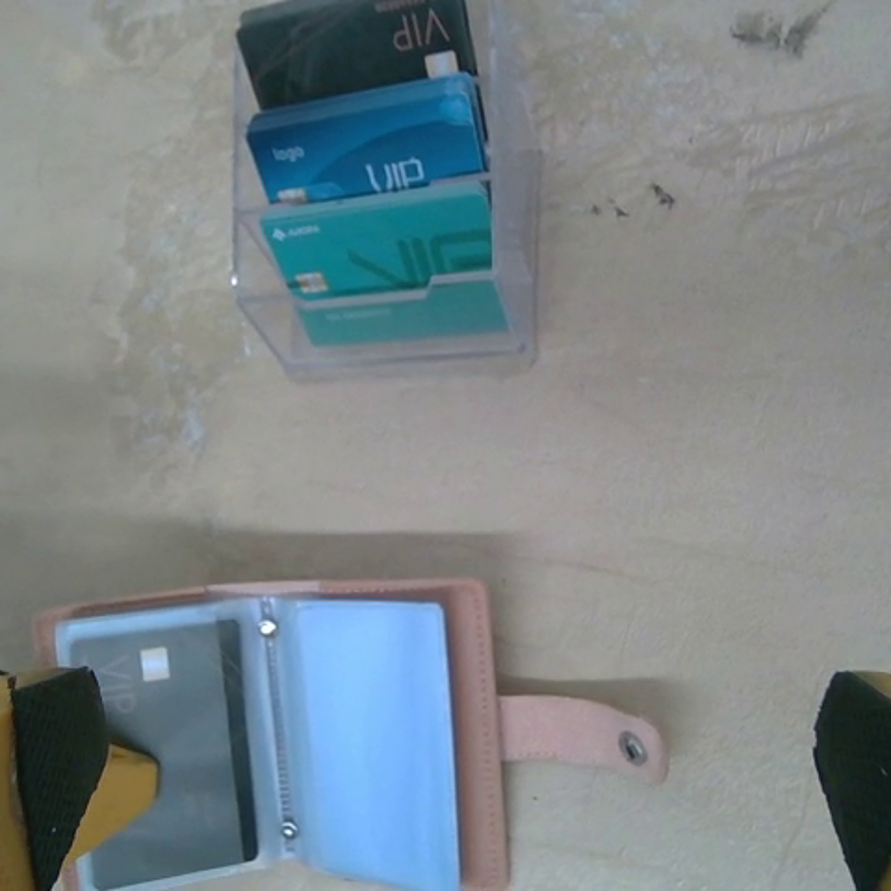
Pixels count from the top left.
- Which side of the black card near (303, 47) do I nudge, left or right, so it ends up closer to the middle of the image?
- Left.
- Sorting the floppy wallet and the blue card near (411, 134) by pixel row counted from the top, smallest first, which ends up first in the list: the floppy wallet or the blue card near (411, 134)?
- The blue card.
